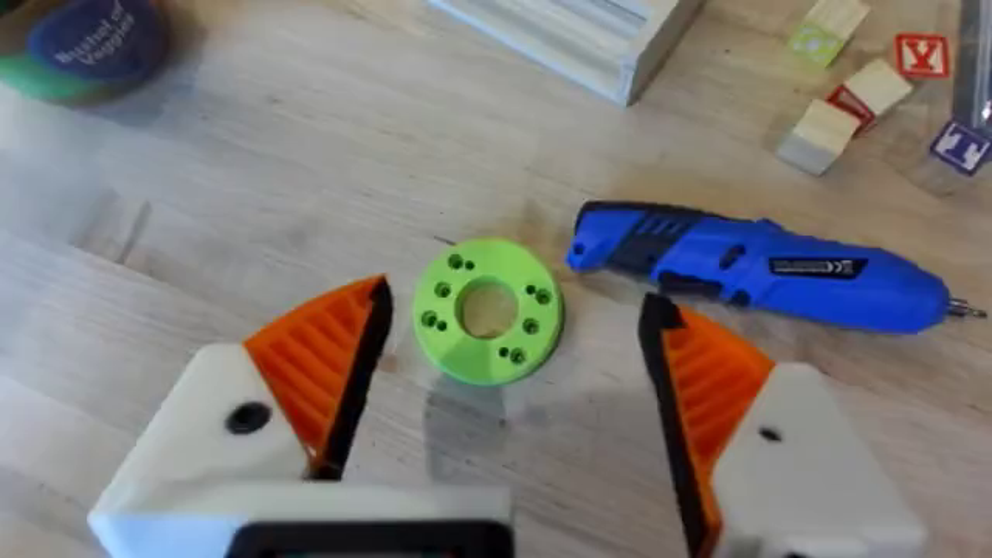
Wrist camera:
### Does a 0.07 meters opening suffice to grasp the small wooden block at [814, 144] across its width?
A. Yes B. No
A

